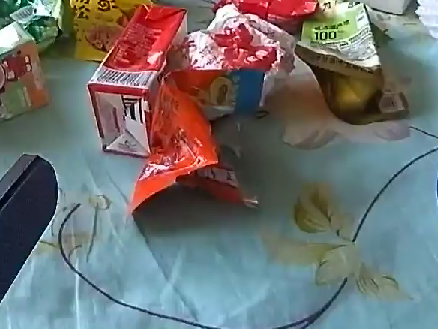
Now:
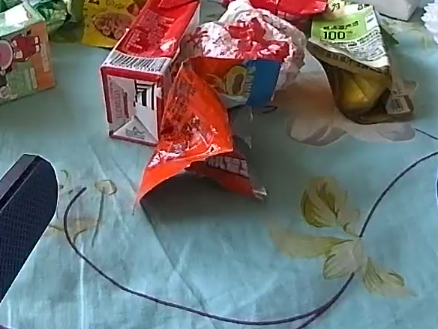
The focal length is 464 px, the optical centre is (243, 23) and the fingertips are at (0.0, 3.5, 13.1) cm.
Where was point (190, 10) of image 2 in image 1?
[177, 20]
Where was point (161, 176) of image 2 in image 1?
[151, 190]
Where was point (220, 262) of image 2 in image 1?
[213, 273]
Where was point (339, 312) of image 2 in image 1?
[332, 318]
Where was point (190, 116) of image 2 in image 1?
[176, 129]
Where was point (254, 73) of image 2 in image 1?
[239, 82]
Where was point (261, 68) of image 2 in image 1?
[246, 77]
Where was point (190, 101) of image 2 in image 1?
[175, 115]
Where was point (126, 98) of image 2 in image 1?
[115, 112]
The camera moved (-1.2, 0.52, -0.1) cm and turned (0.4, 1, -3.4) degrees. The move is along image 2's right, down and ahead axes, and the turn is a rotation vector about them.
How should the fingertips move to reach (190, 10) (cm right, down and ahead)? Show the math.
Match in image 1: (177, 20)
Lens distortion: small
Corrected for the turn = (177, 20) rotated by (-0.4, -1, 3.4) degrees = (169, 19)
Parallax in x = 169 - 190 = -21 px
Pixels from centre = 169 - 243 = -74 px
Depth = (focal length * move right - pixels from centre * move ahead) / parallax = (464 * (-1.2) - (-74) * (-0.1)) / (-21) = (-556.8 - 7.4) / (-21) = -564.2 / (-21) = 26.9 cm
Right of the camera = (x - centre x) * depth / focal length = (190 - 243) * 26.9 / 464 = -3.1 cm
Down from the camera = (y - centre y) * depth / focal length = (10 - 23) * 26.9 / 464 = -0.8 cm
Offset = (right, down, depth) - fingertips = (-3.1, -0.8, 26.9) - (0.0, 3.5, 13.1) = (-3.1, -4.3, 13.8) cm
If I closed now, would that point be between the fingertips? no
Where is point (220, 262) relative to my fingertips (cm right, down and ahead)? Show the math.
Match in image 1: (213, 273)
Lens distortion: too large to triangulate
Depth: about 17.2 cm
Right of the camera: about -0.9 cm
Down from the camera: about 9.8 cm
Offset = (right, down, depth) - fingertips = (-0.9, 9.8, 17.2) - (0.0, 3.5, 13.1) = (-0.9, 6.3, 4.1) cm
If I closed now, would that point be between the fingertips? no
